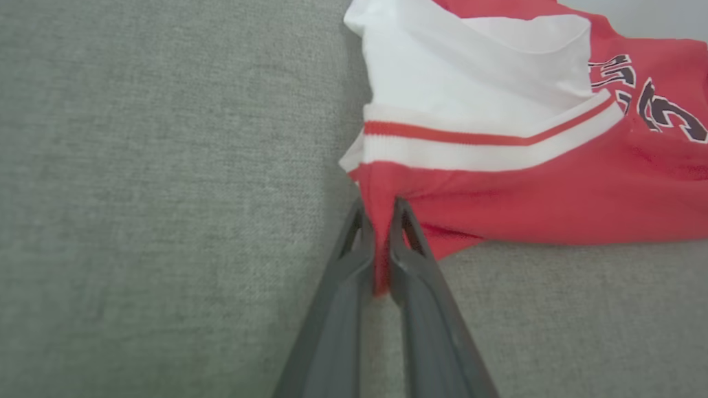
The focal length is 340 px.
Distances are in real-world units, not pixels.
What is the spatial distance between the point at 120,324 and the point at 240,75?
0.306ft

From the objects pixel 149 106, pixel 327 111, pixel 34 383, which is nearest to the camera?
pixel 34 383

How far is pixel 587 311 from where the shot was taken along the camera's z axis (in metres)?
0.130

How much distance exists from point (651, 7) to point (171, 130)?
33.40 inches

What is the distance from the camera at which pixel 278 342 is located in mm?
90

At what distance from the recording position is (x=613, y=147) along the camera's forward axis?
0.161m

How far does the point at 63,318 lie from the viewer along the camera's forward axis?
7.8 centimetres

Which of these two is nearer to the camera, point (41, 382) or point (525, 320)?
point (41, 382)

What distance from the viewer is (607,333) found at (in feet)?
0.421

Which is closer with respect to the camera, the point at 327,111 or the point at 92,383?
the point at 92,383

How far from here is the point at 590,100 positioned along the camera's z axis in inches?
6.41

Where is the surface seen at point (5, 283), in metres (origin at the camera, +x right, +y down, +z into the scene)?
(-0.083, 0.020, 0.078)

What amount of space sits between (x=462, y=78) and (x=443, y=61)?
0.012 metres

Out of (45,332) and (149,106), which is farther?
(149,106)

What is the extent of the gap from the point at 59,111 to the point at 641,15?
867mm

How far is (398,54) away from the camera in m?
0.146

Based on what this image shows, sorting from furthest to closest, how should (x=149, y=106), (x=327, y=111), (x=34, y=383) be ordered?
(x=327, y=111), (x=149, y=106), (x=34, y=383)

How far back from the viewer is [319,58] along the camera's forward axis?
0.490ft

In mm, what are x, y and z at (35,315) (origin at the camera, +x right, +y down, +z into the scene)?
(-75, 27, 77)

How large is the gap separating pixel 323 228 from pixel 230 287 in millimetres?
33

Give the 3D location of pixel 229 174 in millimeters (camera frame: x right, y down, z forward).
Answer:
(-39, -8, 108)

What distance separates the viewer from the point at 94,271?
0.085 m

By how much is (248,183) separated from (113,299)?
4.7 cm
